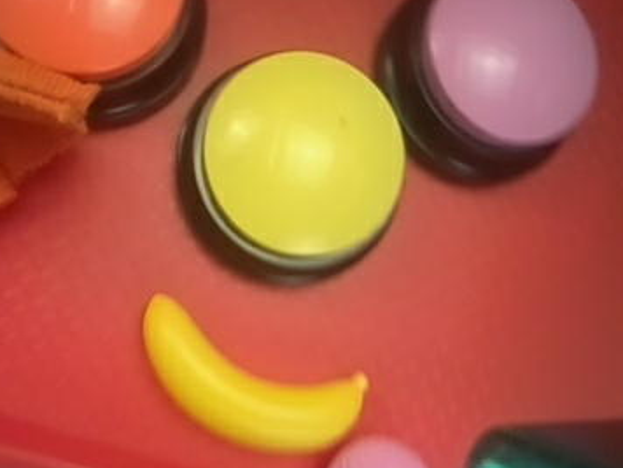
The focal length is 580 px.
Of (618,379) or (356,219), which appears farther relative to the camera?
(618,379)

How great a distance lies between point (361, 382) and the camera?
0.723 feet

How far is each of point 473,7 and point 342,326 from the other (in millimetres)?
127

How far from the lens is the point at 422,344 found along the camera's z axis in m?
0.24

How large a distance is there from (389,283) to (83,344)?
4.86 inches

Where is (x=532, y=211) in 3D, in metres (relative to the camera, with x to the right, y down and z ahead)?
(0.096, -0.010, 0.260)

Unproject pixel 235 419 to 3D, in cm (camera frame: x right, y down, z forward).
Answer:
(-2.7, 6.6, 20.0)

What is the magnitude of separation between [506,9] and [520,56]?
0.02 metres

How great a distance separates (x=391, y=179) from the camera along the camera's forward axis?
207mm

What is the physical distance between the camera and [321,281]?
23.2 cm

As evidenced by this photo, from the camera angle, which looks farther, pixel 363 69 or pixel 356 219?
pixel 363 69

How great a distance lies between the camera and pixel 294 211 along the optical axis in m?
0.20

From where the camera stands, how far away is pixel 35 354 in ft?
0.66

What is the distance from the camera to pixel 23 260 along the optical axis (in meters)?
0.20

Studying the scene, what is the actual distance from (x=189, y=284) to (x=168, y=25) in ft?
0.30

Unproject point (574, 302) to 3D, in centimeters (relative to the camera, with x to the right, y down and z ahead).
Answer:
(11.6, 2.9, 26.0)

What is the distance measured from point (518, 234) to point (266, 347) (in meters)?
0.12

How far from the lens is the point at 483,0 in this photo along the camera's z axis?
0.734ft

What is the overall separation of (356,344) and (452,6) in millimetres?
131

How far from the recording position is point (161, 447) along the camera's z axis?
209mm

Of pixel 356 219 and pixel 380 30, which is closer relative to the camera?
pixel 356 219
